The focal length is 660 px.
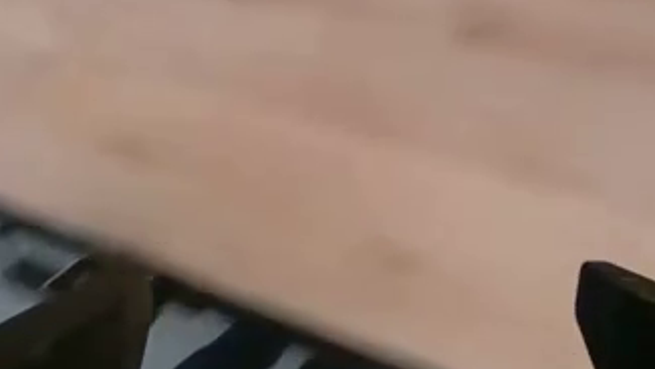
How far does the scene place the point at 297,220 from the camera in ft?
0.988

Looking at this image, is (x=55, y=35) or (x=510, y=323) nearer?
(x=510, y=323)

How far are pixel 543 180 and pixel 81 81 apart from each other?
22.3cm

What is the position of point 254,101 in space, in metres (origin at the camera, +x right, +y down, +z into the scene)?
(-0.032, -0.036, 0.285)

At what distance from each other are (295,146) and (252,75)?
3.5 centimetres

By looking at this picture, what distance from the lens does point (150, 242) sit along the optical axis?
34.6 cm

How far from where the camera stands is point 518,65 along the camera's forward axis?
0.233 metres

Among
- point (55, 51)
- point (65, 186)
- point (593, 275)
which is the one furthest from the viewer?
point (65, 186)

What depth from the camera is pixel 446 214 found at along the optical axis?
0.269 m

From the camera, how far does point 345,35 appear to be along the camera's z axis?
25.5 centimetres

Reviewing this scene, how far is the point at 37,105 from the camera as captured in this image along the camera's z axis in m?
0.342

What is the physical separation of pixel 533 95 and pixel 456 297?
0.095m

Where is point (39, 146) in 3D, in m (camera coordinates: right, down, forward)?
(-0.158, -0.021, 0.354)

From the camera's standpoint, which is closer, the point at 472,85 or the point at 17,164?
the point at 472,85

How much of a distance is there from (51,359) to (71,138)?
0.954 ft

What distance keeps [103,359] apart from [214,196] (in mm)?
231

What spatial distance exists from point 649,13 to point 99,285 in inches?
7.57

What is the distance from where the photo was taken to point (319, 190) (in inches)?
11.41

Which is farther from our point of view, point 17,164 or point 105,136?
point 17,164

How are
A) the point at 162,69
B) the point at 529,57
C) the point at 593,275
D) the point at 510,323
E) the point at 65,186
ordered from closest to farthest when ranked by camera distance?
the point at 593,275
the point at 529,57
the point at 510,323
the point at 162,69
the point at 65,186

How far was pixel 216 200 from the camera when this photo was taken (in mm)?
316

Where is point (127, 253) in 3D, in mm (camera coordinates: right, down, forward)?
(-110, 38, 358)

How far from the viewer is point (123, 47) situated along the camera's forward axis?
0.997 feet
